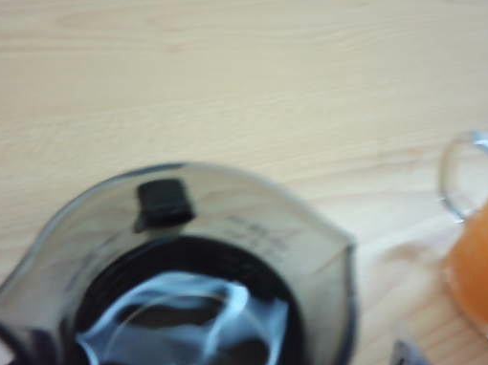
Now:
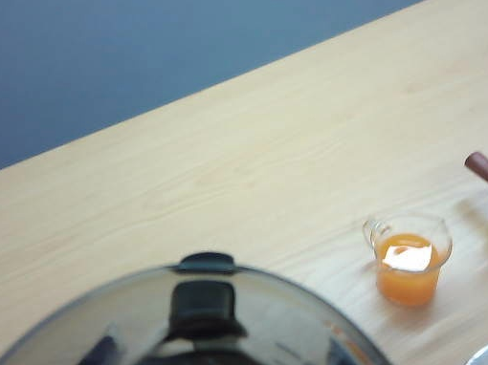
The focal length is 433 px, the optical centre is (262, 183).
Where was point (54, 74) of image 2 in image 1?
out of view
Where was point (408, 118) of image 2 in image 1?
[453, 29]
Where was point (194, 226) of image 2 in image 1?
[23, 89]
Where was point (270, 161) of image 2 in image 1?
[218, 25]
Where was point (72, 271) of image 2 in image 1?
out of view
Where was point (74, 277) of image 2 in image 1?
out of view
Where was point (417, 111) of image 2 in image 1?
[466, 25]
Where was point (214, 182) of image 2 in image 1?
[98, 27]
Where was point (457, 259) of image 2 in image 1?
out of view
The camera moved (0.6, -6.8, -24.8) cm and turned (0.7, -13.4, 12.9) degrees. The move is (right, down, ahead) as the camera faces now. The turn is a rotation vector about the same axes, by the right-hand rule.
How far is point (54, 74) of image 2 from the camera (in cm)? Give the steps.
Same point in image 1: out of view, so can't triangulate
Depth by eye ≈ 145.7 cm
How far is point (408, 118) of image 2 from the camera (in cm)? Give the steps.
Same point in image 1: (453, 29)
Lens distortion: small
Corrected for the turn = (453, 29) rotated by (-0.7, 13.4, -12.9) degrees = (541, -41)
Shift in y = -41 − 118 = -159 px
Pixels from centre = -41 − 183 = -224 px
Depth = (focal length × move down − pixels from centre × move ahead) / shift = (433 × (-6.8) − (-224) × (-24.8)) / (-159) = (-2944.4 − 5555.2) / (-159) = -8499.6 / (-159) = 53.5 cm
